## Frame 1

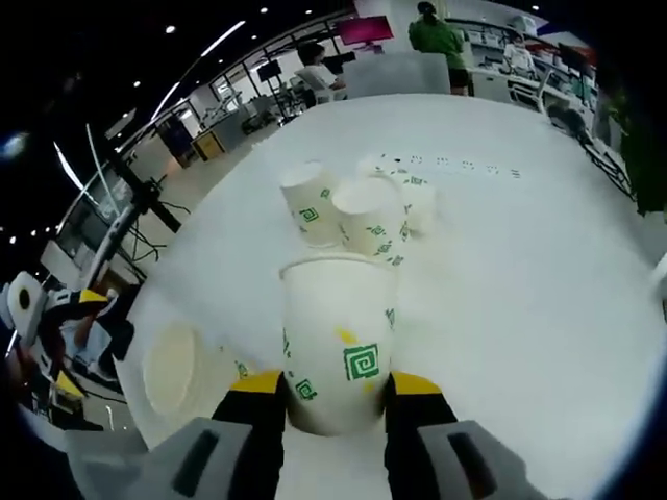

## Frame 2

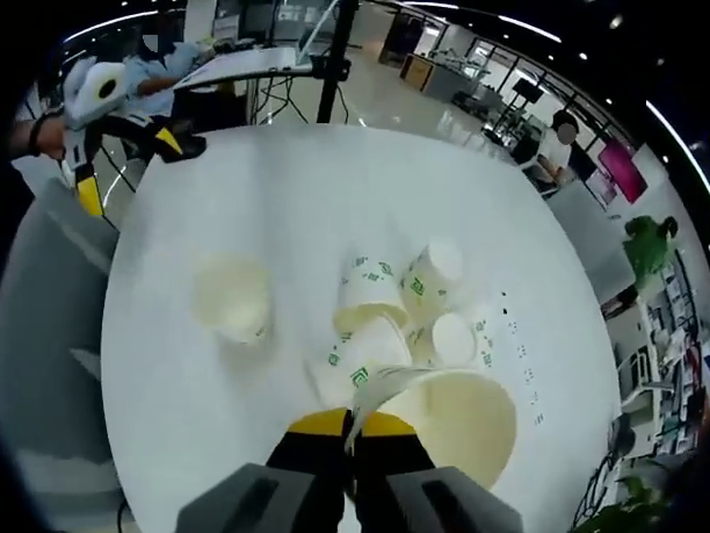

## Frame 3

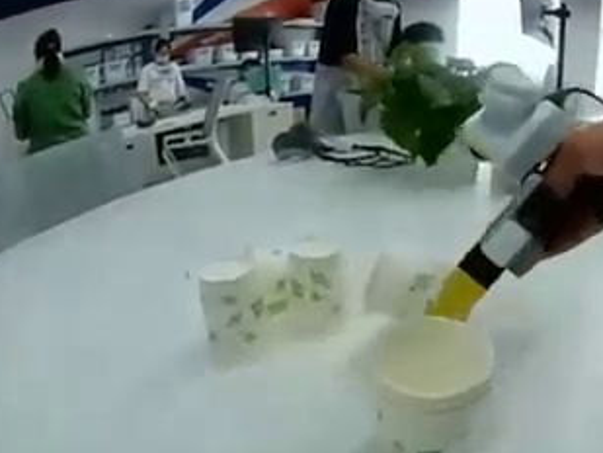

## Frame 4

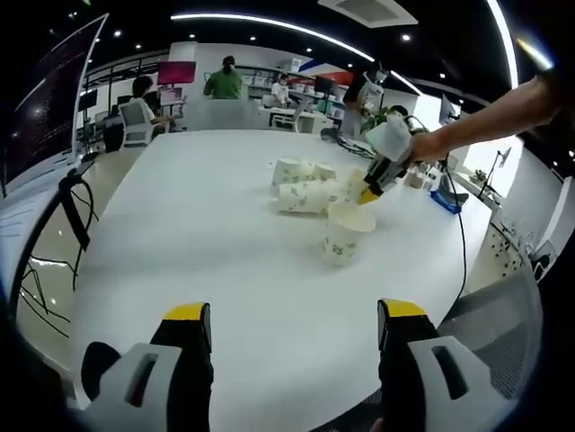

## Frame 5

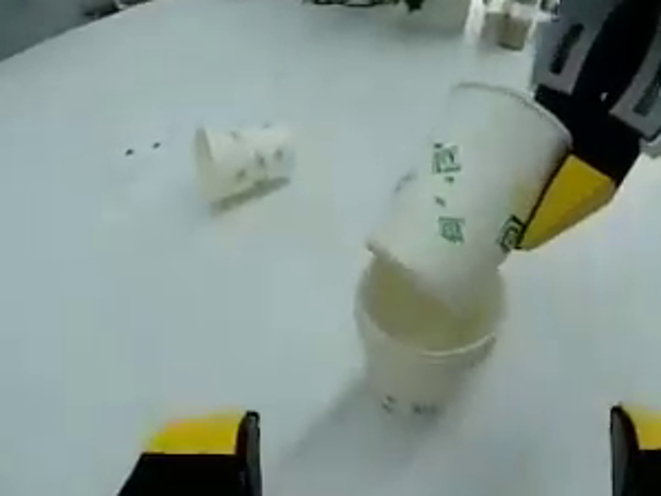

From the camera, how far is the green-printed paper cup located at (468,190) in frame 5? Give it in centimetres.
Approx. 17.3 cm.
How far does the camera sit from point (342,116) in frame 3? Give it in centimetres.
Approx. 165.0 cm.
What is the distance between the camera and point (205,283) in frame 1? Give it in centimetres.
Approx. 28.8 cm.
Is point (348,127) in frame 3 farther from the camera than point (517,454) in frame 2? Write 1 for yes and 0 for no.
1
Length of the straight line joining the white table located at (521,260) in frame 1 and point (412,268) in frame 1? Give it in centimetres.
Approx. 12.3 cm.
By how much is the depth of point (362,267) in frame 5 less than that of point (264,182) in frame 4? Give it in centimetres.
11.8 cm.
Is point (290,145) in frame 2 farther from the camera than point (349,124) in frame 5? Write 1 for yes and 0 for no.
0
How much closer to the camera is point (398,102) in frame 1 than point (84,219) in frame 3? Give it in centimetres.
36.5 cm.
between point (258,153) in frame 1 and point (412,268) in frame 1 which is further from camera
Point (258,153) in frame 1.
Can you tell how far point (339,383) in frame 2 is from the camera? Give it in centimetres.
Approx. 18.6 cm.
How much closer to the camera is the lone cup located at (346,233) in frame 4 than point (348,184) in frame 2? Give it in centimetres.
14.1 cm.
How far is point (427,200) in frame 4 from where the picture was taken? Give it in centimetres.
Approx. 66.1 cm.
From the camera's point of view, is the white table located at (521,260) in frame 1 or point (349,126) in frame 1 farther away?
Point (349,126) in frame 1.
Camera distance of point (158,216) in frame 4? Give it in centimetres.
Approx. 30.9 cm.
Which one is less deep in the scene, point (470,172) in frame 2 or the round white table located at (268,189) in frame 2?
The round white table located at (268,189) in frame 2.
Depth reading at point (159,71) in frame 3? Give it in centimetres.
Approx. 377.2 cm.
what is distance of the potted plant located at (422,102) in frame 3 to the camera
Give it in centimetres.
Approx. 76.3 cm.
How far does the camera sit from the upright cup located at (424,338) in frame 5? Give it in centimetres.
Approx. 21.2 cm.
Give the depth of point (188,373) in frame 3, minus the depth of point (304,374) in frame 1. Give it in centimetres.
28.2 cm.
